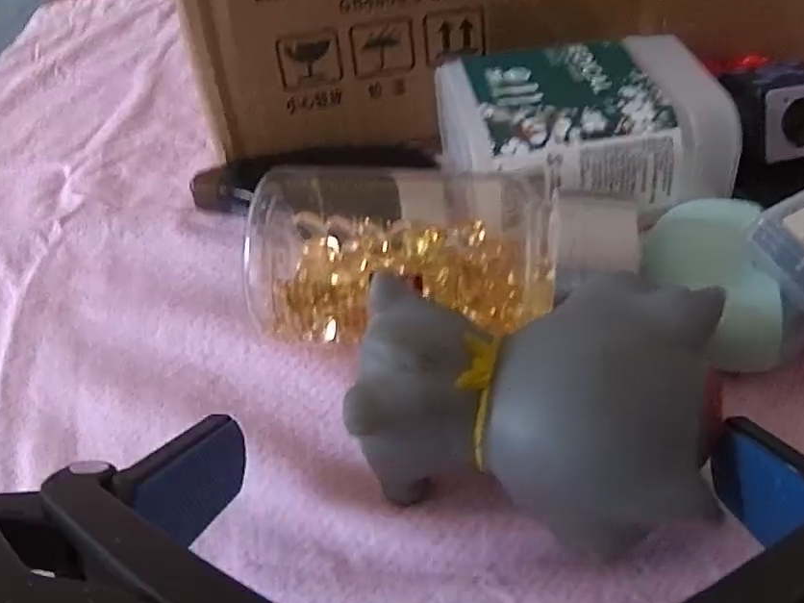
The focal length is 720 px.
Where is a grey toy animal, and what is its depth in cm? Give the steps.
Pixel: (586, 412)
Opposite edges: (343, 411), (714, 418)
Size in pixels = √((714 - 343)² + (418 - 411)²) = 371 px
Real size ≈ 7.1 cm
Depth = focal length × real size / size in pixels = 720 × 7.1 / 371 = 13.8 cm
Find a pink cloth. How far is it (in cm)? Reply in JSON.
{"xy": [46, 307], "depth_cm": 20.1}
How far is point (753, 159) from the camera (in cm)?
23.2
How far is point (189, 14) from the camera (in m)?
0.202
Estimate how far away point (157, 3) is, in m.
0.390
